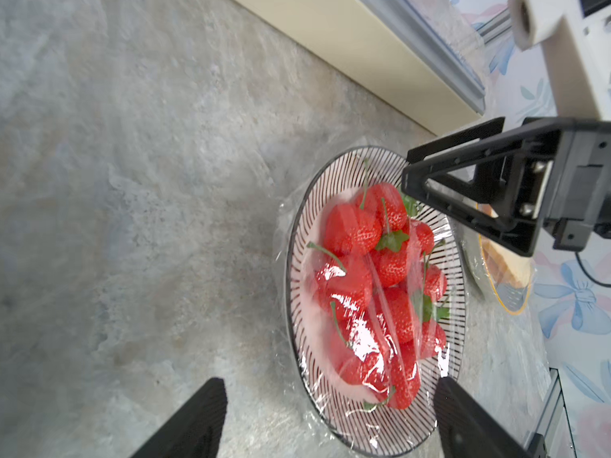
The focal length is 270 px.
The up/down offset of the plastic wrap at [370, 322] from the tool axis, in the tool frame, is 3.7 centimeters down.
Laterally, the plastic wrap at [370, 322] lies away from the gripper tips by 2.4 centimeters to the right.
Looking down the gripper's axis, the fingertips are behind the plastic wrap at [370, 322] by 6.7 centimeters.
